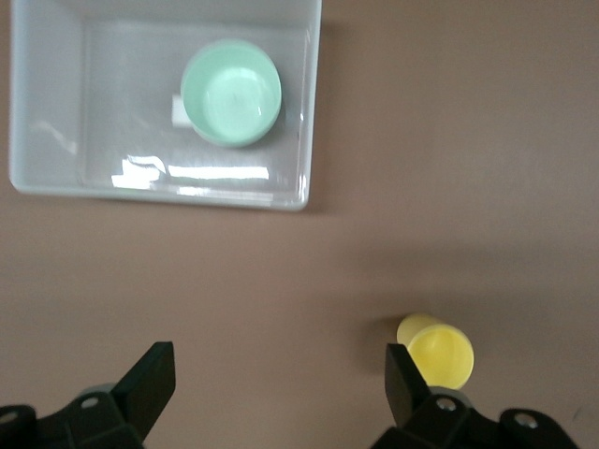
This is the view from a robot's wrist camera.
What's the range from the camera to the surface at (132, 264) in meters? -> 0.488
The surface at (126, 54) is how far from the camera in meters? -> 0.473
Give me the range from the camera to the surface at (375, 211). Answer in meters. -> 0.478
